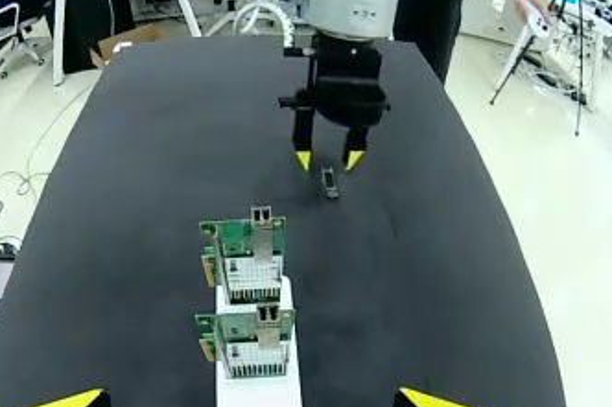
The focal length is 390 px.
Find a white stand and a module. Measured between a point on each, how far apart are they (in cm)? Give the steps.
White stand: pixel (257, 402), depth: about 35.3 cm
Module: pixel (244, 249), depth: about 31.5 cm
Gap in the image plane: about 14.4 cm
Depth gap = 35.3 - 31.5 = 3.8 cm
Total distance = sqrt(gap in the image plane^2 + depth gap^2) = sqrt(14.4^2 + 3.8^2) = 14.9 cm
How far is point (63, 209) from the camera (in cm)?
49.7
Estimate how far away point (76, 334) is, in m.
0.395
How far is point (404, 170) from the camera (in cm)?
51.5
